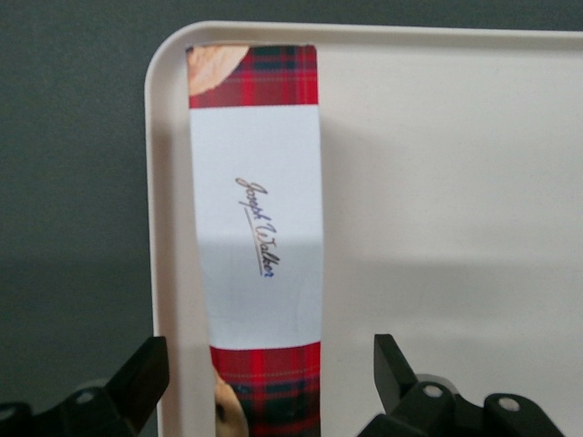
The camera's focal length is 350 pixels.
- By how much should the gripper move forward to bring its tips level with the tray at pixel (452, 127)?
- 4.0 cm.
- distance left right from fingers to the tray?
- Right 9.7 cm.
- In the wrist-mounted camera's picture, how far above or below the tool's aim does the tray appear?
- Up 9.8 cm.
